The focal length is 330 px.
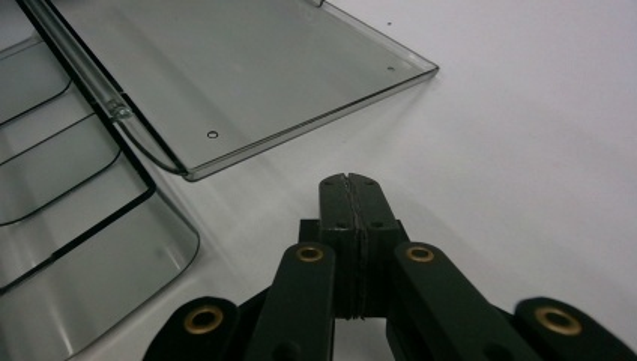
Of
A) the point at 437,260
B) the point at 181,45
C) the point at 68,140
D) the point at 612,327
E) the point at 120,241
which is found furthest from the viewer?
the point at 181,45

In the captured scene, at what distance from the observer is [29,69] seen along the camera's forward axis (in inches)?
6.71

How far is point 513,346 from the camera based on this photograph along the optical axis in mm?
46

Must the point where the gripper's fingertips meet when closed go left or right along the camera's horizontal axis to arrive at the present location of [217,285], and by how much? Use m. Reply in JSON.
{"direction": "left", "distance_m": 0.042}

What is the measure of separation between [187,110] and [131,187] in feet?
0.140

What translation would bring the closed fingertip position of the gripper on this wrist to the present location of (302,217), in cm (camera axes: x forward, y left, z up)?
(0.6, 1.4, -0.7)

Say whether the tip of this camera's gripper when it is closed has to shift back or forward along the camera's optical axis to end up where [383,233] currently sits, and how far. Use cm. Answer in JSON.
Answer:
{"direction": "back", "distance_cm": 3.7}

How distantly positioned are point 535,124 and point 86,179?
0.605 ft

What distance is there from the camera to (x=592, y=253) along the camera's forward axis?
0.345 ft

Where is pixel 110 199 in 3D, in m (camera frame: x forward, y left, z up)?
(0.126, 0.081, -0.007)

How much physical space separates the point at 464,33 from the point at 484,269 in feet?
0.399

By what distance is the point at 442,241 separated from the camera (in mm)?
111

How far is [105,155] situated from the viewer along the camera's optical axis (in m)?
0.137

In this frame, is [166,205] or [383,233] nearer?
[383,233]

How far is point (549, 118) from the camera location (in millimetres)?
135

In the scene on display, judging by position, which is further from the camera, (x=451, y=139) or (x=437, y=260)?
(x=451, y=139)

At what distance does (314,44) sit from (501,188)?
0.111m

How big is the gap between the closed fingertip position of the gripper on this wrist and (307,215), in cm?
1.5

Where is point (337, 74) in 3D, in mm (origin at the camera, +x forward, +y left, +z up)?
(155, -9, 50)

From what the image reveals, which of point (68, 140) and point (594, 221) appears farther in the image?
point (68, 140)

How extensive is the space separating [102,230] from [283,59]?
10.9 centimetres

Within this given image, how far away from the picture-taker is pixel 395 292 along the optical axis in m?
0.071

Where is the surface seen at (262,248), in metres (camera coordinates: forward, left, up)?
(0.113, 0.019, -0.024)

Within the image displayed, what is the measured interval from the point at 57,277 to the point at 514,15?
235 mm

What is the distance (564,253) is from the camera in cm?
10.6

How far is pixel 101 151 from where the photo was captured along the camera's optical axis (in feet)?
0.455

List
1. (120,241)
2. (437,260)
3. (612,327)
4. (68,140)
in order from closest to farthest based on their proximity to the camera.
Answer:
(437,260) → (612,327) → (120,241) → (68,140)
